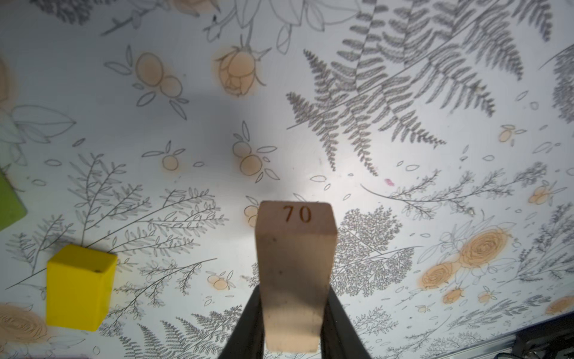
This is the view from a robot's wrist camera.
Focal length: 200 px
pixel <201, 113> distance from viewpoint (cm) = 10.0
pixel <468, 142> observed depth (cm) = 12.2
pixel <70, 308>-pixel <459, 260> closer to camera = pixel <70, 308>
